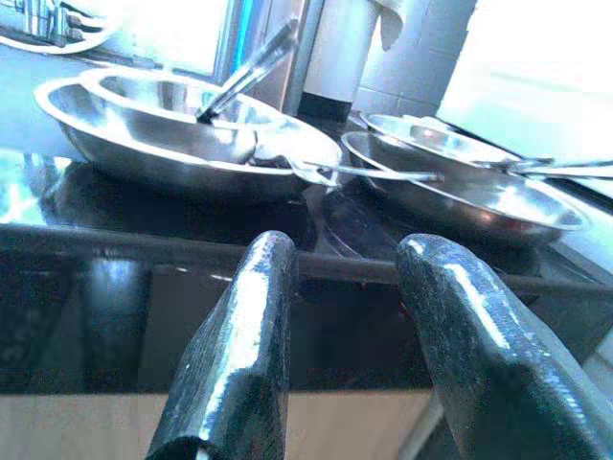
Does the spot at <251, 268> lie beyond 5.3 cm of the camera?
Yes

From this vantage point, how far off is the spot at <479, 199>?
Roughly 27.6 cm

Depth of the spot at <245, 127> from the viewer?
Roughly 22.6 cm

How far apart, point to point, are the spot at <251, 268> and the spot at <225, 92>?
Roughly 13.8 cm

